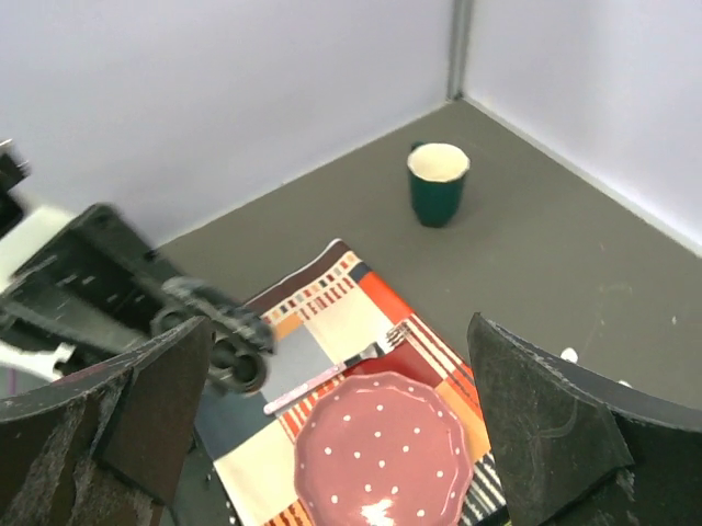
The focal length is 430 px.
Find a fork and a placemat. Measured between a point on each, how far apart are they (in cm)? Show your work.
Fork: at (388, 342), depth ≈ 57.5 cm
Placemat: at (332, 306), depth ≈ 62.1 cm
Offset in the image plane ≈ 8.8 cm
Depth offset = 62.1 − 57.5 = 4.6 cm
Total distance = √(offset in the image plane² + depth offset²) = √(8.8² + 4.6²) = 9.9 cm
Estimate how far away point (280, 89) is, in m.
0.718
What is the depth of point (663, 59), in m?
0.565
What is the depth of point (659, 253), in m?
0.623
